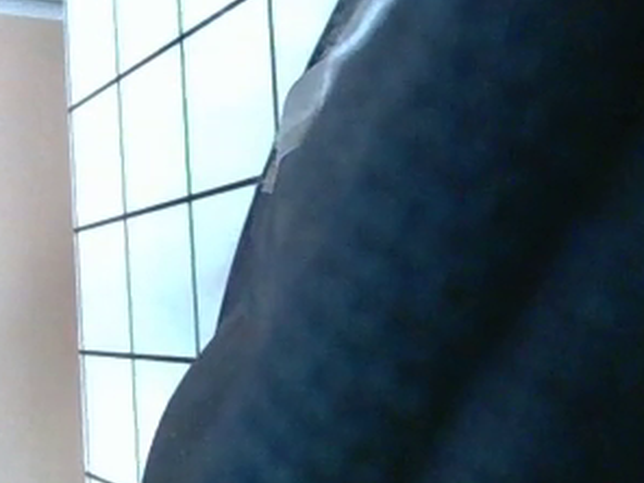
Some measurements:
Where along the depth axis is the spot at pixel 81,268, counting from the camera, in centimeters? Around 68 centimeters
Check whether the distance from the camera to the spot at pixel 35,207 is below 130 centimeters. Yes
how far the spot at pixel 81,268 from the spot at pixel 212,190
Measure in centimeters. Around 22 centimeters
